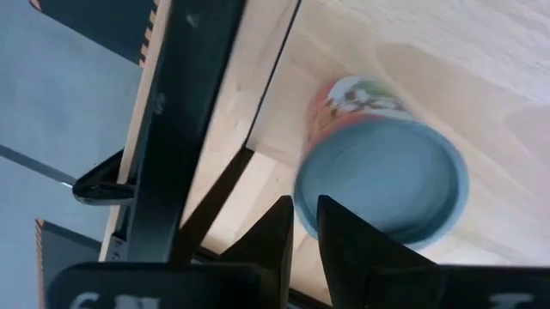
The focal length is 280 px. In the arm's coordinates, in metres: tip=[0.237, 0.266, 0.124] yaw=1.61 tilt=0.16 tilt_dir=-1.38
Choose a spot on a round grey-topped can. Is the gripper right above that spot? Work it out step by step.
Round grey-topped can: at (381, 162)
Going straight down, the gripper lands at: (304, 198)
Gap right in the picture ≈ 0.030 m
Gap up in the picture ≈ 0.016 m
Picture right, in the arm's axes = (cos(yaw), sin(yaw)) = (cos(1.61), sin(1.61)) = (-0.039, 0.999)
Picture up, in the arm's axes = (-sin(yaw), cos(yaw)) = (-0.999, -0.039)
Move = gap right × picture right + gap up × picture up = 0.030 × (-0.039, 0.999) + 0.016 × (-0.999, -0.039) = (-0.017, 0.029) m
Goal = tip + move = (0.237, 0.266) + (-0.017, 0.029) = (0.220, 0.295) m
Distance to move = √((-0.017)² + 0.029²) = 0.034 m
Lined up (within 0.02 m)? 0.034 ≥ 0.02, so no
